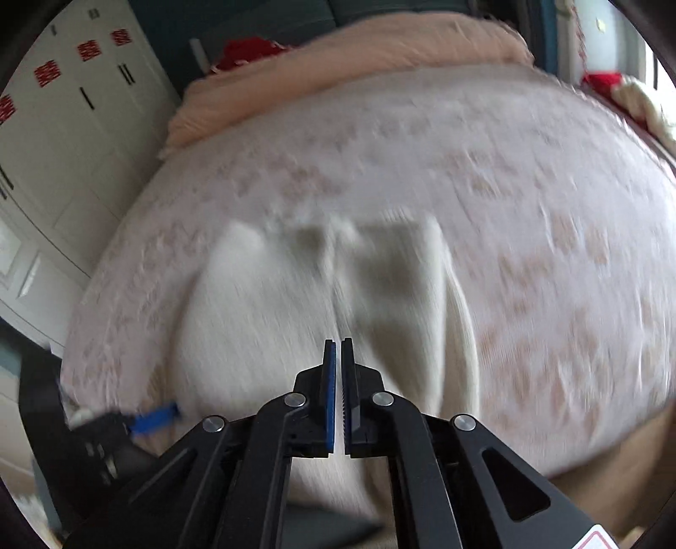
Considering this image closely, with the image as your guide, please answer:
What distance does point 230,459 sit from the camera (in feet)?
0.20

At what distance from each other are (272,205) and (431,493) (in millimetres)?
391

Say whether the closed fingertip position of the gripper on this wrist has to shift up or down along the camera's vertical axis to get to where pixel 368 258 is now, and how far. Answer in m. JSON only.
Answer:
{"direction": "up", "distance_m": 0.056}

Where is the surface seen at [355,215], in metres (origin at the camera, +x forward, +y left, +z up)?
(0.309, -0.019, 0.083)

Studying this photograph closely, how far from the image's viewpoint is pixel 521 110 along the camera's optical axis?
39.7cm

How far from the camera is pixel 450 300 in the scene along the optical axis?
16.7cm

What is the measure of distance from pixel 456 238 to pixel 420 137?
0.805 ft

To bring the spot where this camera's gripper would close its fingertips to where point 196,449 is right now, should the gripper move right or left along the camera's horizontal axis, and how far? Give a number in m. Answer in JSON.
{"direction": "left", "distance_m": 0.041}

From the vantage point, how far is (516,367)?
0.17m

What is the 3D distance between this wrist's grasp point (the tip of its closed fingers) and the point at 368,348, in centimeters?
4.5

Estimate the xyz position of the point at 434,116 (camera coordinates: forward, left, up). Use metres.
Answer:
(0.429, -0.193, 0.341)

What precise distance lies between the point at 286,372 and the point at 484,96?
74.5cm

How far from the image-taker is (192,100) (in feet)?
2.65

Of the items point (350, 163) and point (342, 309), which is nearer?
point (342, 309)

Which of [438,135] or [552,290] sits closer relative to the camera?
[552,290]

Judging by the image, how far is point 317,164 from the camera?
406 mm

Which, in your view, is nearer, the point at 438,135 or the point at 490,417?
the point at 490,417

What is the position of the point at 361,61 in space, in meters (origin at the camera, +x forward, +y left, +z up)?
(0.698, -0.080, 0.816)

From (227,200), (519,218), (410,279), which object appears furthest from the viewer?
(227,200)

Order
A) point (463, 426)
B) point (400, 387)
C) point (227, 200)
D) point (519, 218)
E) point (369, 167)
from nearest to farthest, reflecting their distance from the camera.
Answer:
point (463, 426)
point (400, 387)
point (519, 218)
point (369, 167)
point (227, 200)

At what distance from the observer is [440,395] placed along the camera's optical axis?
0.14 metres

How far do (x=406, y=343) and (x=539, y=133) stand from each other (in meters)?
0.52

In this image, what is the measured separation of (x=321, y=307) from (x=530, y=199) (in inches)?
11.49

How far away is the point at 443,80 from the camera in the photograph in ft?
1.90

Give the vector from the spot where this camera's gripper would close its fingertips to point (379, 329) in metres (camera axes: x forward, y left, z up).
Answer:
(0.044, -0.025, 0.006)

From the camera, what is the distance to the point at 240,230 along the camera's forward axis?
26.5cm

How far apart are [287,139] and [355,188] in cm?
29.5
